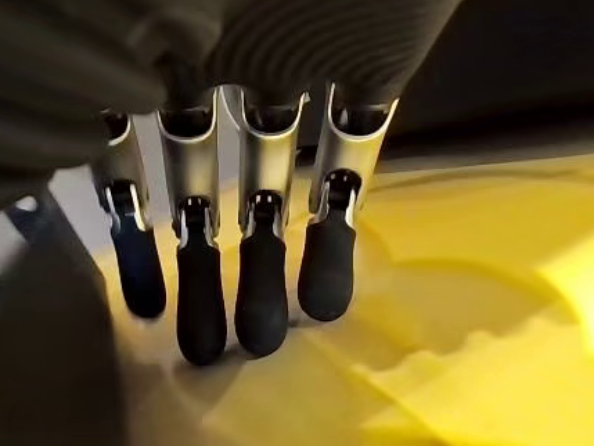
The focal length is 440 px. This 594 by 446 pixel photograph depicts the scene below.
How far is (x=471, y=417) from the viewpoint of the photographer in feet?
0.328

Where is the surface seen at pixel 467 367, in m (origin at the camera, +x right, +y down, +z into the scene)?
(0.041, 0.035, 0.111)

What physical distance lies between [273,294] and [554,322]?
70 mm

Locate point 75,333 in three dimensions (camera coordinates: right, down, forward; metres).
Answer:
(-0.076, 0.037, 0.138)

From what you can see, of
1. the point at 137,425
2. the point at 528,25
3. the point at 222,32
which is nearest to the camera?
the point at 222,32

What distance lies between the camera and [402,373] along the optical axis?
0.114 meters

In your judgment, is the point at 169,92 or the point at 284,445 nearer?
the point at 169,92

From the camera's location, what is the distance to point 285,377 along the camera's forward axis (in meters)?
0.124

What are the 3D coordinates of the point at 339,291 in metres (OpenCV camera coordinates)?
(0.012, 0.020, 0.129)

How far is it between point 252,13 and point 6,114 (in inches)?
1.45

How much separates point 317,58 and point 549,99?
144 mm

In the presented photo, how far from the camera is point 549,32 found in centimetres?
18.1

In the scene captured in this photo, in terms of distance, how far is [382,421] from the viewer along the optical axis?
103 millimetres

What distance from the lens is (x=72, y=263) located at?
0.545 ft

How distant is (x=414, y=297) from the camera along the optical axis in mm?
137

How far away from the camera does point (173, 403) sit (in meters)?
0.127

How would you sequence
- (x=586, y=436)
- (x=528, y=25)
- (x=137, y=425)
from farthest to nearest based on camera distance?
(x=528, y=25)
(x=137, y=425)
(x=586, y=436)

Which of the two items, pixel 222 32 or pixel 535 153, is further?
pixel 535 153

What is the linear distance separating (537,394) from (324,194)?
6.7 cm

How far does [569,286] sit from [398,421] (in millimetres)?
58

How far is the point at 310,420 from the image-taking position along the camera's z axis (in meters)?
0.109

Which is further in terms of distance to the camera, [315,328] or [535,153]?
[535,153]

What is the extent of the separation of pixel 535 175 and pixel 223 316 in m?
0.120
